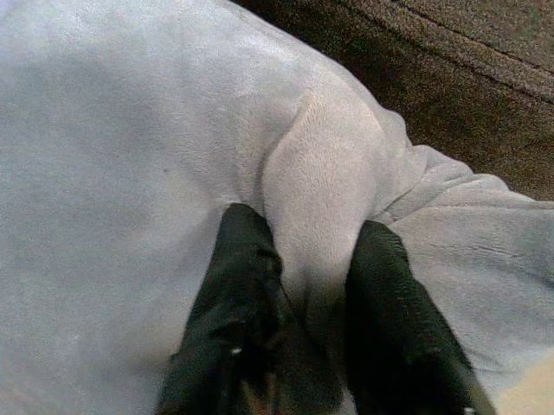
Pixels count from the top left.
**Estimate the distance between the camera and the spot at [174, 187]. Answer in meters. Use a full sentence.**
The range from the camera to the spot at [174, 187] is 0.095 metres.

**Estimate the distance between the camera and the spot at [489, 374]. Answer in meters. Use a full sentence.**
The range from the camera to the spot at [489, 374] is 0.079 metres.

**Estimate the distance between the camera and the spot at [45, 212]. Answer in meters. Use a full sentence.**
The range from the camera to the spot at [45, 212] is 0.095 metres.

